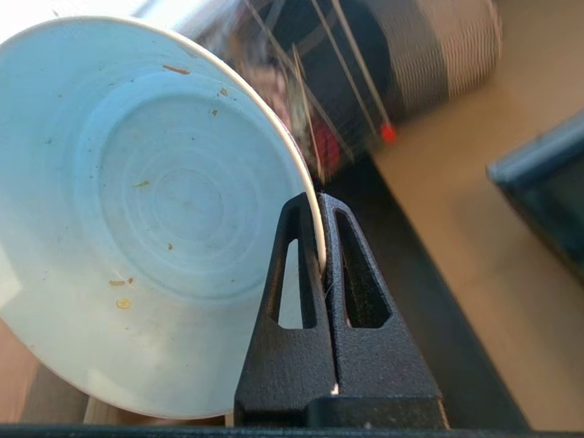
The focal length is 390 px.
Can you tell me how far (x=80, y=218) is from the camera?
164mm

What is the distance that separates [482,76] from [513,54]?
0.378ft

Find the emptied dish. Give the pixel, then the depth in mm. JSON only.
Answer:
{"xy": [125, 213], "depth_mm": 171}

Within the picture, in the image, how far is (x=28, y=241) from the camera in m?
0.149

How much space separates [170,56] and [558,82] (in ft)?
3.378

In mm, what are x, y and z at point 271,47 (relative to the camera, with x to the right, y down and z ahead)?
(-48, -393, 901)

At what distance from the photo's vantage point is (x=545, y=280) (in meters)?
0.688

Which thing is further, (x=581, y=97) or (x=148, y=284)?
(x=581, y=97)

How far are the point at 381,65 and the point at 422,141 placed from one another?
23.1 centimetres

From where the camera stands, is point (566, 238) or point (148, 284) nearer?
point (148, 284)

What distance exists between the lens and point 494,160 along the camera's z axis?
875 millimetres

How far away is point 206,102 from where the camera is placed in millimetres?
141

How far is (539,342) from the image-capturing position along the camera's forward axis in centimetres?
65.3

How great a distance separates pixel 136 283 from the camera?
17.6 centimetres

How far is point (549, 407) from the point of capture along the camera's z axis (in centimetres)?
60.2

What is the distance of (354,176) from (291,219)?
3.364ft

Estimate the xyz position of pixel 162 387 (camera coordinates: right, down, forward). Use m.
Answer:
(-0.050, 0.065, 0.151)

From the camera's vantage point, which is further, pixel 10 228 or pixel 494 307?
pixel 494 307
